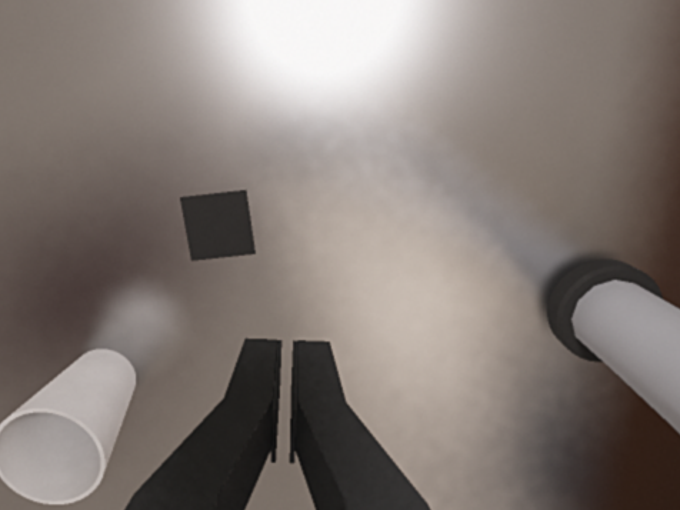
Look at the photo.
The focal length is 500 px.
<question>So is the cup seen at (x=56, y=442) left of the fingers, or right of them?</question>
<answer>Left.</answer>
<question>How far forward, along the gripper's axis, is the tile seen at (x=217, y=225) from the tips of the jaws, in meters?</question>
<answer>0.282 meters.</answer>
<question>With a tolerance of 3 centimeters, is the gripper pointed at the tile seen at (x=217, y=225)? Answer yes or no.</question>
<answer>No.</answer>
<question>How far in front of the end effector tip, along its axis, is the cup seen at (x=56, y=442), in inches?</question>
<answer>8.9 inches.</answer>
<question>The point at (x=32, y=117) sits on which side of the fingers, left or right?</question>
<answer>Left.</answer>
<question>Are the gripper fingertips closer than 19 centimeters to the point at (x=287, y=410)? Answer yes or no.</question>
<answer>No.</answer>
